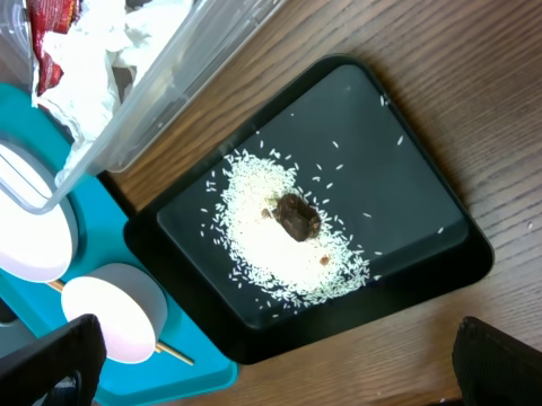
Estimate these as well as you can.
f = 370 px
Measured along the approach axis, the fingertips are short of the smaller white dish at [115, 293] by 0.23 m.
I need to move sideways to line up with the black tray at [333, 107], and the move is 0.04 m to the right.
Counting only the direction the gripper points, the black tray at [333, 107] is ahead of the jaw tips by 0.20 m.
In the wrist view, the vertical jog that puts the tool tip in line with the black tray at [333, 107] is 0.02 m up.
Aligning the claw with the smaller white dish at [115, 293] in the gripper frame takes 0.17 m to the left and 0.17 m down.
